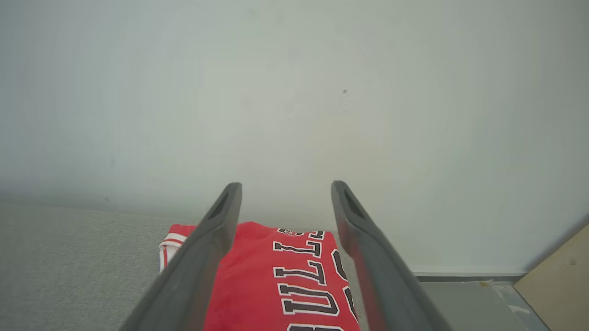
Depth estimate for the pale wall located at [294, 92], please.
0.364 meters
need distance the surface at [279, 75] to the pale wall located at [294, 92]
0.036 meters
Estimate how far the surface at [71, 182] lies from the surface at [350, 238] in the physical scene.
0.549 meters
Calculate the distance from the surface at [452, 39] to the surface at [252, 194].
0.434 meters
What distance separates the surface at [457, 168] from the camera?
0.467 meters
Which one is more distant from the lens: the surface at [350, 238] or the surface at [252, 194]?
the surface at [252, 194]
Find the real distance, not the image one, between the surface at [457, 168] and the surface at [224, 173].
0.482 meters
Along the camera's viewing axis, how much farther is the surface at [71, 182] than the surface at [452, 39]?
0.076 meters
